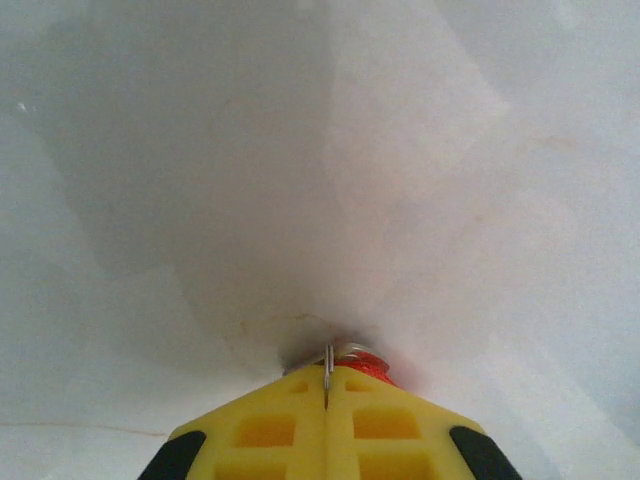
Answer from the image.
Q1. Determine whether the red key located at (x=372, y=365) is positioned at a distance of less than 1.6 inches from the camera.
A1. No.

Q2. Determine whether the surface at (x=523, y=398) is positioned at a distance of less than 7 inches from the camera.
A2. Yes.

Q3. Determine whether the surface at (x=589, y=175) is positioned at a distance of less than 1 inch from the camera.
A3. No.

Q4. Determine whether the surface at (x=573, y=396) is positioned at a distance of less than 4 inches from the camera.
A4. No.

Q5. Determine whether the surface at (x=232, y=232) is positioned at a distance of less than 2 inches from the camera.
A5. No.

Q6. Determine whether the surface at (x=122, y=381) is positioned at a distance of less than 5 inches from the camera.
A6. Yes.

